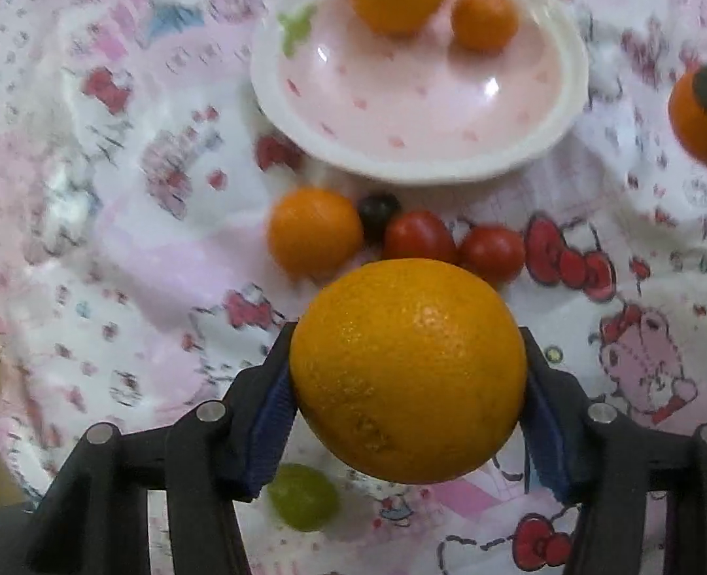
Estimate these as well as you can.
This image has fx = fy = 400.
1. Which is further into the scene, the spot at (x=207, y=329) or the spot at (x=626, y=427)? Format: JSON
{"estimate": "spot at (x=207, y=329)"}
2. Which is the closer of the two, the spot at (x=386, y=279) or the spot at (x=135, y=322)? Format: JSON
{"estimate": "spot at (x=386, y=279)"}
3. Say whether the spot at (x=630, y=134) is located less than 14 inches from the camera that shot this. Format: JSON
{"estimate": true}
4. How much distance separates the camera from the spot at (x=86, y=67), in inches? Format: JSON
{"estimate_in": 8.2}
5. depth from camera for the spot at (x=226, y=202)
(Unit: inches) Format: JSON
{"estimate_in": 7.8}
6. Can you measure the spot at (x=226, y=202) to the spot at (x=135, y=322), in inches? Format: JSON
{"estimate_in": 3.2}
